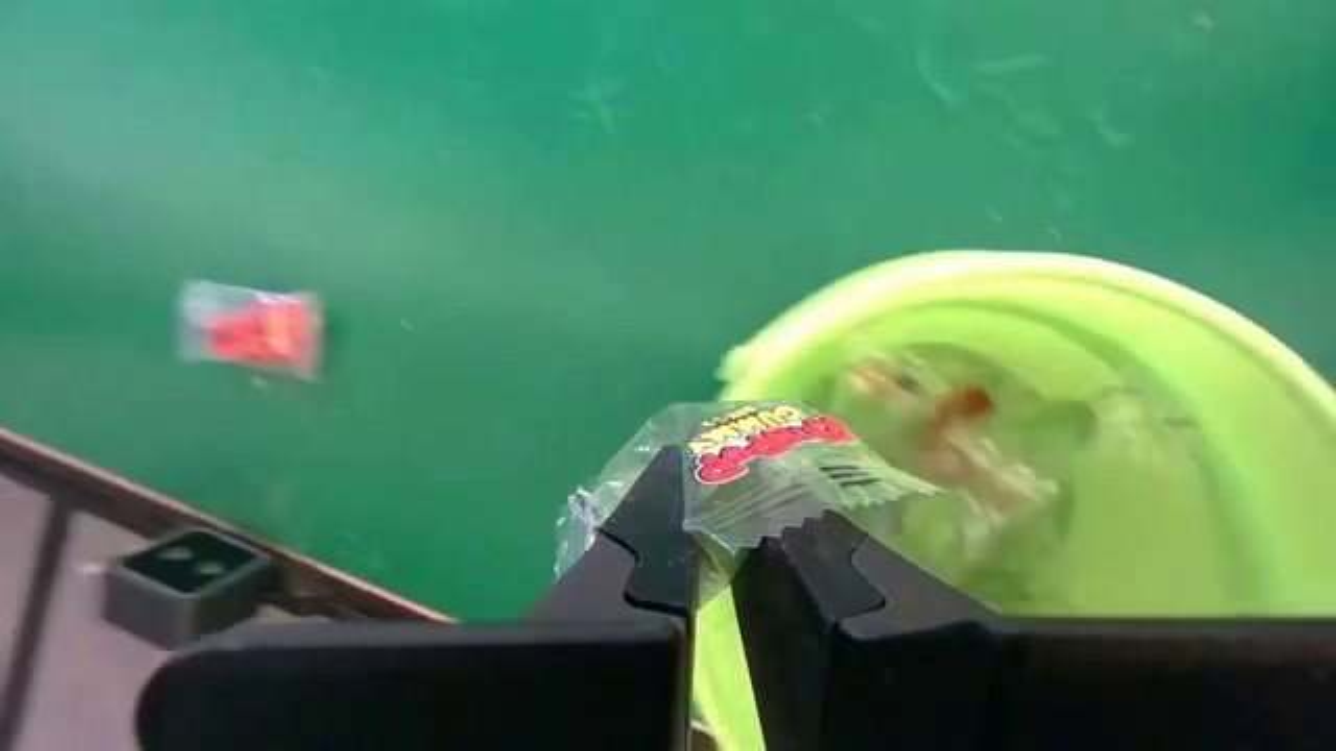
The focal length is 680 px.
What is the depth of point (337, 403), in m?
0.305
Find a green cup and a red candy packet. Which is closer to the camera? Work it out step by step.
Green cup: at (1203, 541), depth: about 17.6 cm
Red candy packet: at (247, 326), depth: about 31.0 cm
Depths: 17.6 < 31.0
Closer to the camera: green cup
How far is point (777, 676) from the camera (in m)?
0.076
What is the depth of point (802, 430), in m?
0.097
